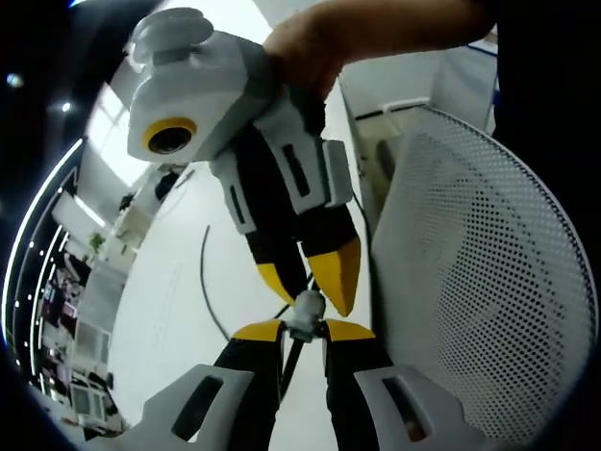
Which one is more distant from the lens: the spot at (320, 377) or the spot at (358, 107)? The spot at (358, 107)
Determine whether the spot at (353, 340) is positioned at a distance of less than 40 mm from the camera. No
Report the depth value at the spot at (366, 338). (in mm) About 80 mm
